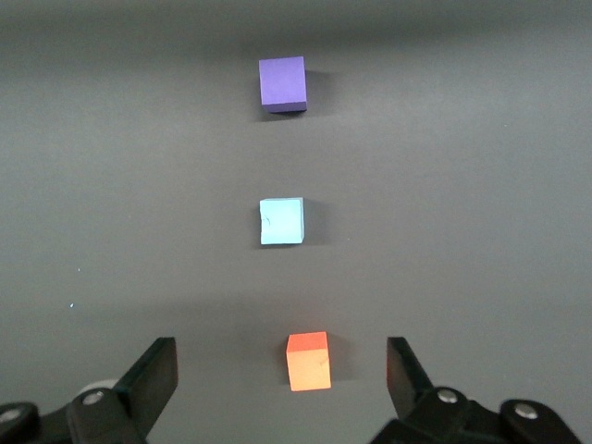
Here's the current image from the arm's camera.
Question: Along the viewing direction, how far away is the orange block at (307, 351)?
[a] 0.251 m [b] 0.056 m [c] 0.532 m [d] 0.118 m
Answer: c

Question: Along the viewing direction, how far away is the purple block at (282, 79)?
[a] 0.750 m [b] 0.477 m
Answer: b

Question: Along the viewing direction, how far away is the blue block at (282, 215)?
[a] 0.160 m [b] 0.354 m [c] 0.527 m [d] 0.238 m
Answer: c

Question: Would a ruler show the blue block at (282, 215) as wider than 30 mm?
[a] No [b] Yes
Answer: b

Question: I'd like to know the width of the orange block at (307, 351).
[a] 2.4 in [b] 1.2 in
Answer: a

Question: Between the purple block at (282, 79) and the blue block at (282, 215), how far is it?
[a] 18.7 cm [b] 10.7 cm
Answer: a

